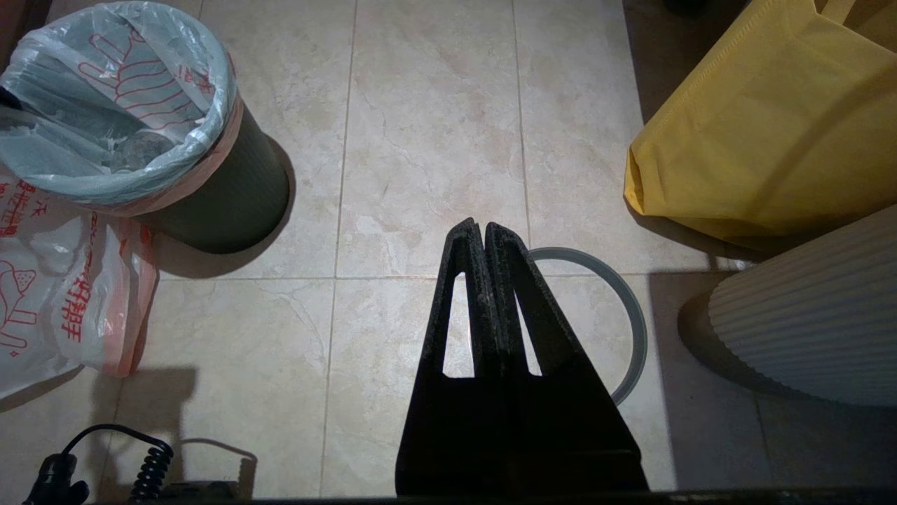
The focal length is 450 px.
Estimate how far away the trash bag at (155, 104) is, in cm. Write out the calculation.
Actual span ~ 24.4 cm
Endpoints: (22, 104), (233, 104)
Span in pixels = 233 - 22 = 211 px
Depth = focal length * actual span / span in pixels = 450 * 24.4 / 211 = 52.0 cm
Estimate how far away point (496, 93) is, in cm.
79.3
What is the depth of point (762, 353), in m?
0.514
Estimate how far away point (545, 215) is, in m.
0.727
